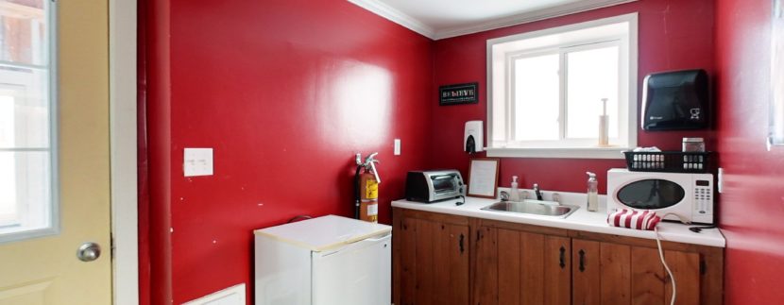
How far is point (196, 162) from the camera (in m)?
1.59
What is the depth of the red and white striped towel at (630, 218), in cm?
182.5
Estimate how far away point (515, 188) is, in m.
2.74
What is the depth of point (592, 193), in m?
2.38
